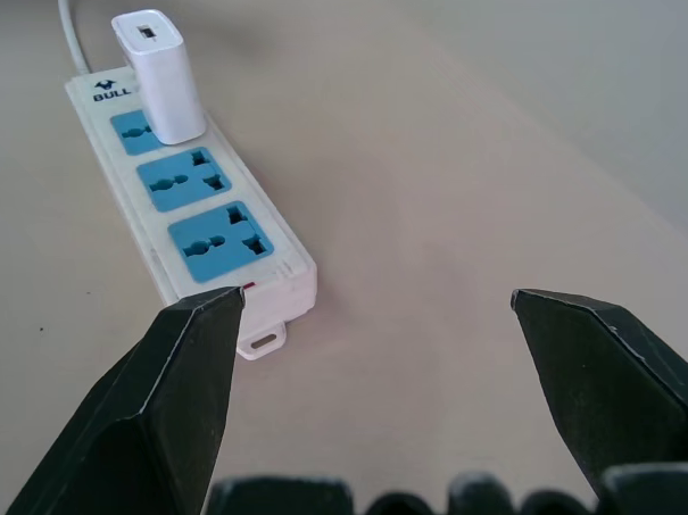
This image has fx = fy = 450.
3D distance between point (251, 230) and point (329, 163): 3 inches
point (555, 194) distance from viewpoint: 10 inches
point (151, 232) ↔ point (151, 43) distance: 3 inches
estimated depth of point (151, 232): 7 inches
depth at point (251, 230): 7 inches
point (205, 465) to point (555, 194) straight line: 10 inches
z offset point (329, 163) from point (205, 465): 7 inches
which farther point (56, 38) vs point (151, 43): point (56, 38)
